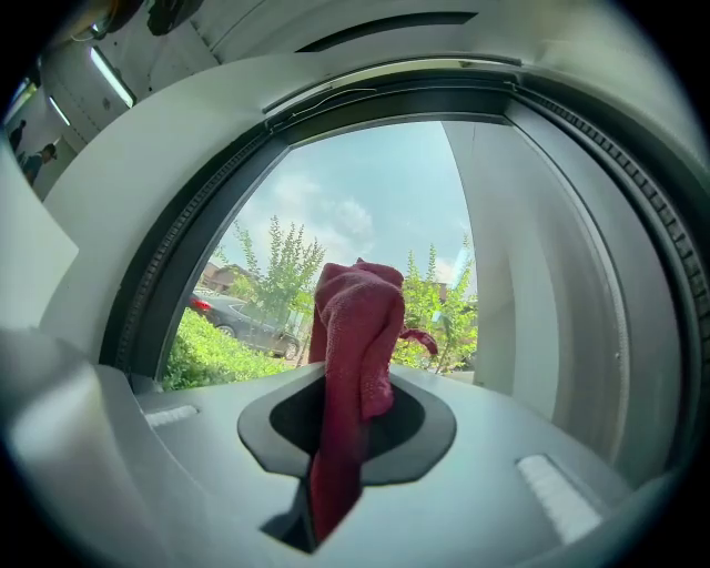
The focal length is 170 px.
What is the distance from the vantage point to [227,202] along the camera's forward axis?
0.334 m

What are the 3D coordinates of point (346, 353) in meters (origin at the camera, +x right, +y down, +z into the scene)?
(-0.004, 0.037, 0.082)

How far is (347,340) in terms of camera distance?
0.083m

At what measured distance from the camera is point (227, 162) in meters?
0.307

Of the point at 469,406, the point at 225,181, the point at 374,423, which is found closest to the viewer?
the point at 469,406

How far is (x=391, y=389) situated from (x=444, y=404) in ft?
0.089

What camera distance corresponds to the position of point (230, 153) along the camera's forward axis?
31.5 centimetres

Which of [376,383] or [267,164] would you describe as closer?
[376,383]

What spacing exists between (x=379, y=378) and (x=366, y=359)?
12 mm

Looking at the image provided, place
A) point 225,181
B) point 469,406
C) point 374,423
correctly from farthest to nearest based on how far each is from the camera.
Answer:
point 225,181 > point 374,423 > point 469,406

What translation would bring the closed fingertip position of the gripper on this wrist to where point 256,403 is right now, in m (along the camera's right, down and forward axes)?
(-0.032, -0.004, -0.054)

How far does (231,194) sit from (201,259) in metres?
0.175

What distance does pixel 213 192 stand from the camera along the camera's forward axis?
294mm

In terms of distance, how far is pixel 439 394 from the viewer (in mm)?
60

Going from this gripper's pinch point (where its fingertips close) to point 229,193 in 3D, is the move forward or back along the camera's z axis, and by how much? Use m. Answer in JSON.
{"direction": "forward", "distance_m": 0.224}

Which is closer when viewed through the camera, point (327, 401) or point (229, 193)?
point (327, 401)

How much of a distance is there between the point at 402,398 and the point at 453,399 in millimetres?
23

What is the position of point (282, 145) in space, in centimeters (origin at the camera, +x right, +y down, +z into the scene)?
(-23.8, -44.8, 44.2)

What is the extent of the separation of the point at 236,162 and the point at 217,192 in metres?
0.101

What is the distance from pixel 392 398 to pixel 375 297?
53mm

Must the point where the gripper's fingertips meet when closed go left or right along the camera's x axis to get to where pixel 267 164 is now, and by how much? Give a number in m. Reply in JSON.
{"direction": "left", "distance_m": 0.255}

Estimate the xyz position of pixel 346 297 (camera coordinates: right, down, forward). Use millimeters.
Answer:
(-4, 10, 92)

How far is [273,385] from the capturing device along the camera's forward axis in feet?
0.220

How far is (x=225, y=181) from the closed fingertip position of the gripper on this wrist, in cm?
47.5

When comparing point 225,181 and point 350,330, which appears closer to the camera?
point 350,330

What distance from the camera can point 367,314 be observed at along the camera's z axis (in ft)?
0.287

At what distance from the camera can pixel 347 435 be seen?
2.66 inches
